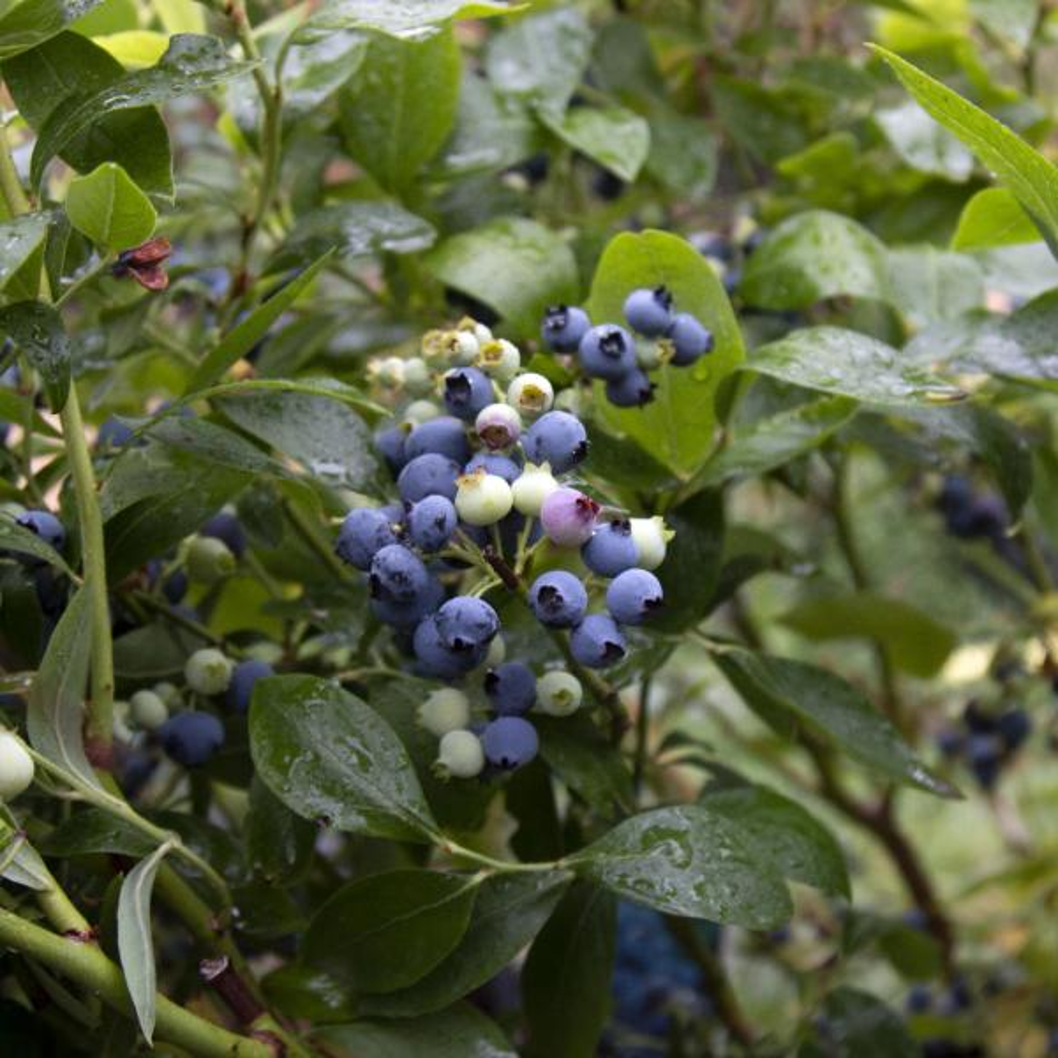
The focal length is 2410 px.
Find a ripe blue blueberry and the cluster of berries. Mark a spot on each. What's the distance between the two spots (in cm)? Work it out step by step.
Ripe blue blueberry: pixel (556, 441), depth: about 49.8 cm
Cluster of berries: pixel (494, 543), depth: about 50.4 cm
Gap in the image plane: about 2.5 cm
Depth gap = 50.4 - 49.8 = 0.6 cm
Distance = sqrt(gap in the image plane^2 + depth gap^2) = sqrt(2.5^2 + 0.6^2) = 2.6 cm
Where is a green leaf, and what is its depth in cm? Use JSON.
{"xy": [676, 387], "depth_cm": 58.5}
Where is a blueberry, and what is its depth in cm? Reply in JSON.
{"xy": [441, 653], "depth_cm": 50.4}
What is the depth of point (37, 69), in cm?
52.1
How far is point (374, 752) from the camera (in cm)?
51.7
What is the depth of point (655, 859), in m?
0.513
